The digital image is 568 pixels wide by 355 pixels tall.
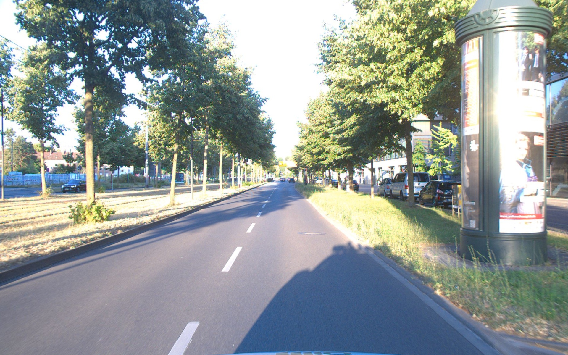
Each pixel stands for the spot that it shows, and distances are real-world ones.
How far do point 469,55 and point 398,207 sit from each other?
1543 centimetres

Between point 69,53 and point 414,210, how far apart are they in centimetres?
1474

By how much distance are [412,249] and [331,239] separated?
308 cm

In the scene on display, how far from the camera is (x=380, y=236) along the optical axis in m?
11.6

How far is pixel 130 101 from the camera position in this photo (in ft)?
46.5

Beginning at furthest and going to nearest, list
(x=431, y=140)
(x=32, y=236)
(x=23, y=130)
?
(x=431, y=140), (x=23, y=130), (x=32, y=236)

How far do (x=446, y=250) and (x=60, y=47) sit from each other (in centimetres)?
1119

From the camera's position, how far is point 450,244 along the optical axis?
1089 centimetres

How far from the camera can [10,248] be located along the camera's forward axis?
27.5 ft

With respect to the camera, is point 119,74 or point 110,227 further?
point 119,74

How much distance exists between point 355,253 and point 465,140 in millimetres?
3081

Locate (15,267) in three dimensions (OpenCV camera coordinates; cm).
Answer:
(-420, 136, 733)

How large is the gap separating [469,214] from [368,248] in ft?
8.28

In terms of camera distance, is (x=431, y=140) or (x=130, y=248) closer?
(x=130, y=248)

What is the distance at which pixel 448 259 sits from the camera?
29.2ft

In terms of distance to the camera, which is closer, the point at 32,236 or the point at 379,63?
the point at 32,236

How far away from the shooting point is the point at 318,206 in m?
26.8

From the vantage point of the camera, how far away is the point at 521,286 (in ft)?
20.9

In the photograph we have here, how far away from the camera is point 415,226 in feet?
49.0

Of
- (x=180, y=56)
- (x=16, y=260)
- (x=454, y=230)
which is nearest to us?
(x=16, y=260)

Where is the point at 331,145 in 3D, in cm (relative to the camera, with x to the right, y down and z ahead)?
(369, -241, 4135)

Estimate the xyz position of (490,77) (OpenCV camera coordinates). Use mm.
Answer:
(3488, -1606, 8241)

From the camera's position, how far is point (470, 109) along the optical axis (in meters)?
9.02
